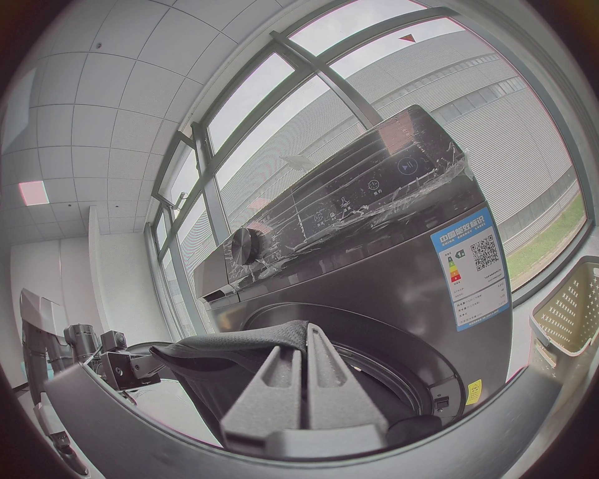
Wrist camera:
- Please determine how far apart the spot at (279, 144) and the spot at (367, 173) are.
(A) 223 cm
(B) 120 cm
- (B)
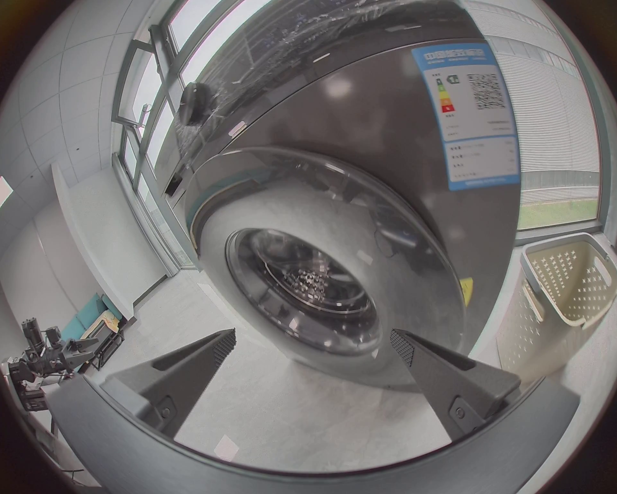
- Please determine how far apart the spot at (385, 390) and the spot at (228, 379) are.
(A) 37 cm
(B) 244 cm
(C) 70 cm
(D) 131 cm
- (C)
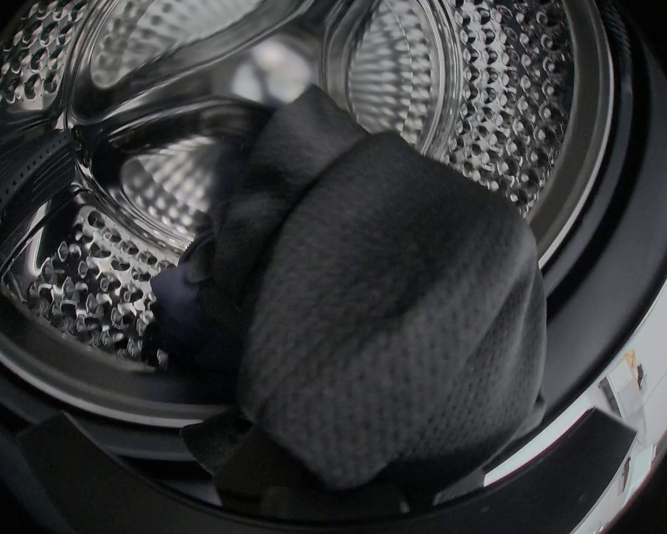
- Please determine how far apart the spot at (192, 139) and the spot at (202, 160) are.
(A) 6 cm
(B) 3 cm
- (B)
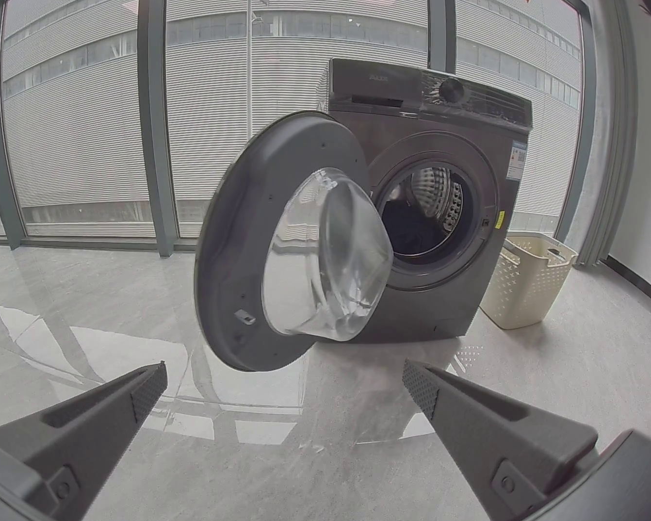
- Please determine how far apart the spot at (308, 401) and the spot at (298, 201) are.
(A) 58 cm
(B) 83 cm
- (A)
